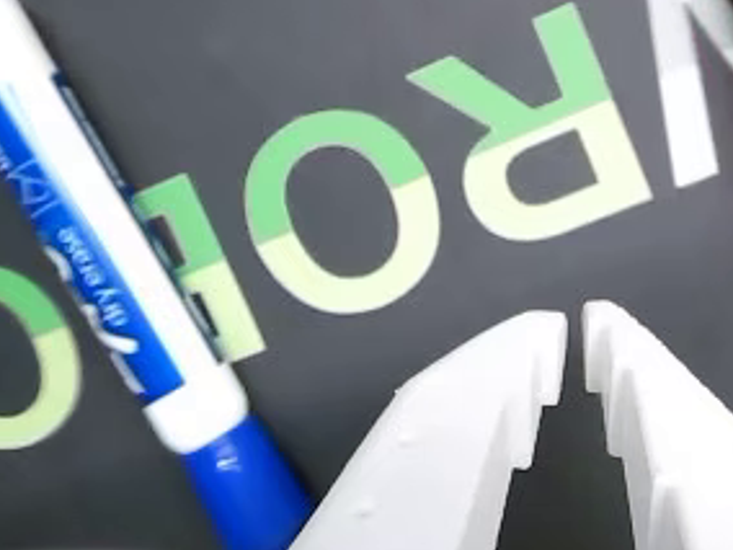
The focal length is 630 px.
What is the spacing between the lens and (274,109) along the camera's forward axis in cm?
13.6

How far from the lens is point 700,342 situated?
0.119 meters

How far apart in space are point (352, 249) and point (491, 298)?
3.1cm

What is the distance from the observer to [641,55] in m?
0.107

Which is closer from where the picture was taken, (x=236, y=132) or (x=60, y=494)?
(x=236, y=132)

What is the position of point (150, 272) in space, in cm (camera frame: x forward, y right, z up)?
(14.2, -4.2, 0.2)

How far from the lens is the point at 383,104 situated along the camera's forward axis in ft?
0.419

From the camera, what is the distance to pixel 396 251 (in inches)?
5.31

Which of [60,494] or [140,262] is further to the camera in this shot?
[60,494]

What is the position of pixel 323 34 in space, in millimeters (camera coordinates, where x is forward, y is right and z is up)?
(128, -9, 49)

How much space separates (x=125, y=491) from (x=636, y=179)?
0.435 feet

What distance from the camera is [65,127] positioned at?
0.455 ft

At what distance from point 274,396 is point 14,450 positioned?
65 millimetres

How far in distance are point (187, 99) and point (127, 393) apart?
2.61 inches

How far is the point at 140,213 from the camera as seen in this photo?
0.148 meters

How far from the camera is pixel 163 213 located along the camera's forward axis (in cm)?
15.0

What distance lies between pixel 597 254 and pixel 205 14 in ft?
0.311

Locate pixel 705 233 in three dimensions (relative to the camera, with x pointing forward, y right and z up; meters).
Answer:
(0.112, 0.065, 0.007)

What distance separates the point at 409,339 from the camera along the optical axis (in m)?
0.139
